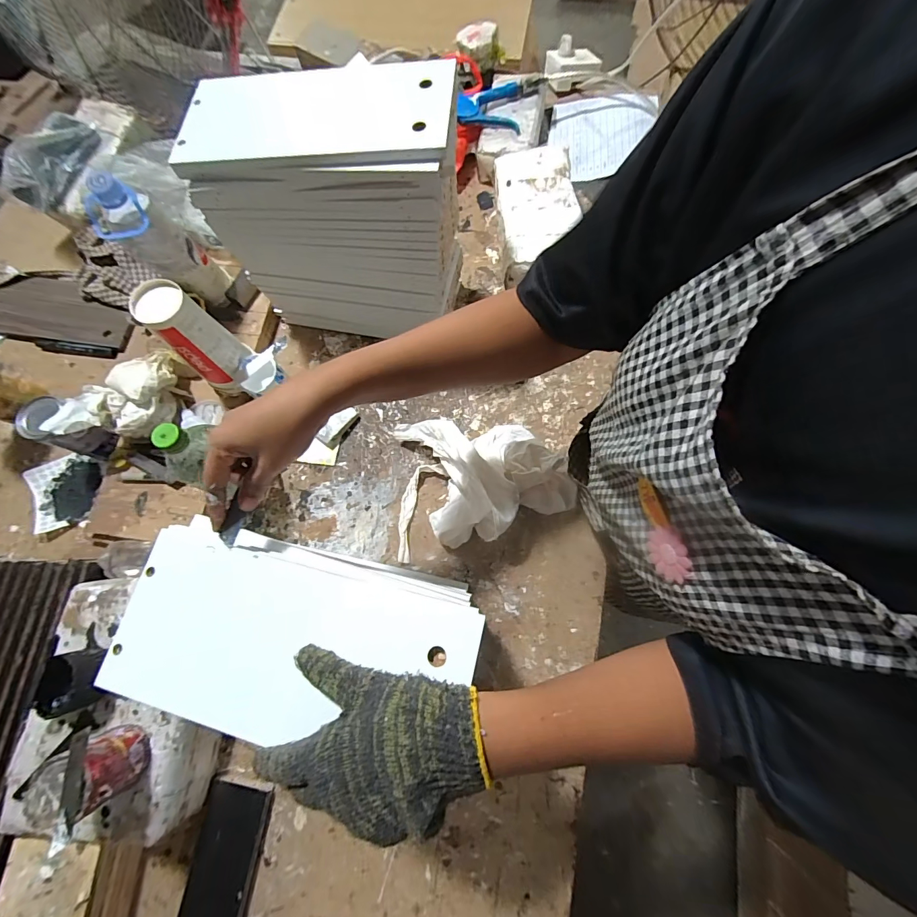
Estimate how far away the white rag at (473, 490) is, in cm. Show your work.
Endpoints: (403, 493), (577, 492)
Real span ≈ 23.5 cm
Span in the image = √((577 - 403)² + (493 - 492)²) = 174 px
Focal length ≈ 400 px
Distance from the camera = focal length · real span / span in the image = 400 · 23.5 / 174 = 54.0 cm
